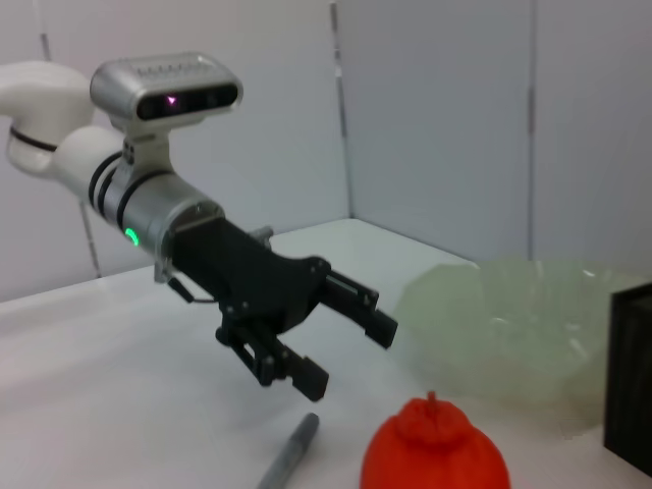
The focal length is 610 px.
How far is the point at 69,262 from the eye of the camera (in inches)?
33.93

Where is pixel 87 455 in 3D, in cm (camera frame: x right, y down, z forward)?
(-18.4, 15.7, 46.6)

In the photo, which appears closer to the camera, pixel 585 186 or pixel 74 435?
pixel 74 435

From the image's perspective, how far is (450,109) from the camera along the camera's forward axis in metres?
0.748

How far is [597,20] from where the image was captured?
0.542m

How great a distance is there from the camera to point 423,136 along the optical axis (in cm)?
81.1

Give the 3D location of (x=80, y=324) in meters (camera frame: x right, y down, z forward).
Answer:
(-0.288, 0.089, 0.711)

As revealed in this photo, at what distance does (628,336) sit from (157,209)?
0.311 m

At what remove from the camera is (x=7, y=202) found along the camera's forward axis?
808 millimetres

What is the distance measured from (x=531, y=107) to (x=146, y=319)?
0.477 m

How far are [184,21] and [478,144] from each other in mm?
436

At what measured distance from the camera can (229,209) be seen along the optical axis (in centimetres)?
94.5

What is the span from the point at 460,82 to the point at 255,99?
0.332m

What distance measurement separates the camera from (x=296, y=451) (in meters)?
0.426

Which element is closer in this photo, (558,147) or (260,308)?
(260,308)

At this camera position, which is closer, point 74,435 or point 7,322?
point 74,435

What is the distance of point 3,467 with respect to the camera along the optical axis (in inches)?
18.23

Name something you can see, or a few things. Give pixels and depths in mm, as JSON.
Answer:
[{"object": "fruit plate", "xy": [509, 317], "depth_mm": 591}]
